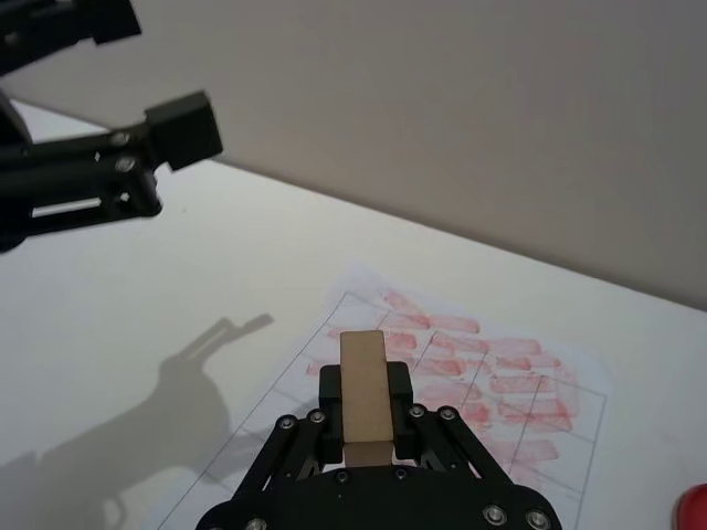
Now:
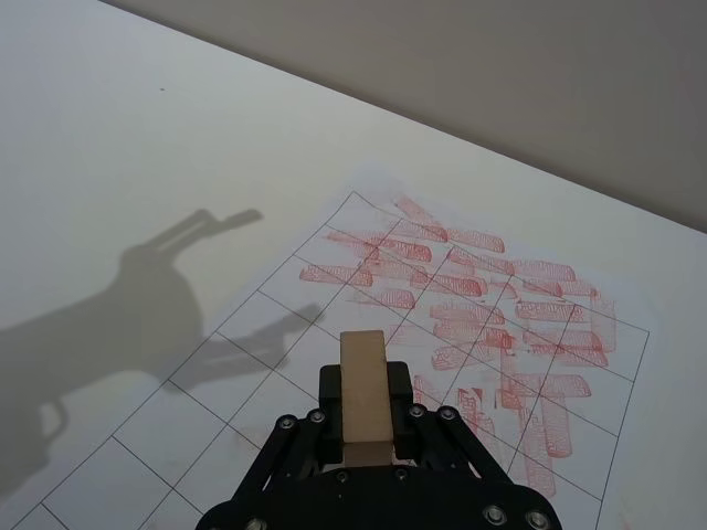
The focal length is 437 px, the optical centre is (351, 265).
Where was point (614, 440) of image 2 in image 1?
[580, 497]
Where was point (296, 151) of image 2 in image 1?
[298, 258]
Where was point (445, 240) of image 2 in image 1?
[428, 326]
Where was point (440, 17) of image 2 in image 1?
[406, 139]
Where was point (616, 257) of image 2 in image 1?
[577, 328]
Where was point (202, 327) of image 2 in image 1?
[229, 423]
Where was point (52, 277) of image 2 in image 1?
[105, 389]
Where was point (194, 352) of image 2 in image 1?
[224, 446]
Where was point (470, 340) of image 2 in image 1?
hidden
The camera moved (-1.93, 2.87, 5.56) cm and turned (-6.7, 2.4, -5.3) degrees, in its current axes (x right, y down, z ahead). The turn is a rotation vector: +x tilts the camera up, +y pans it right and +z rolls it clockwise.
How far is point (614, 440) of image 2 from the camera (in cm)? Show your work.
In image 1: (580, 497)
Lens distortion: small
Corrected for the turn = (580, 497) rotated by (6.7, -2.4, 5.3) degrees = (527, 449)
Parallax in x = 527 - 614 = -87 px
Pixels from centre = 527 - 351 = 176 px
Depth = (focal length * move right - pixels from centre * move ahead) / parallax = (437 * (-1.93) - 176 * 5.56) / (-87) = (-843.41 - 978.56) / (-87) = -1821.97 / (-87) = 20.9 cm
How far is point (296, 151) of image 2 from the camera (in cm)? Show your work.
In image 1: (298, 258)
Lens distortion: small
Corrected for the turn = (298, 258) rotated by (6.7, -2.4, 5.3) degrees = (282, 201)
Parallax in y = 201 - 151 = 50 px
Pixels from centre = 201 - 265 = -64 px
Depth = (focal length * move down - pixels from centre * move ahead) / parallax = (437 * 2.87 - (-64) * 5.56) / 50 = (1254.19 - (-355.84)) / 50 = 1610.03 / 50 = 32.2 cm
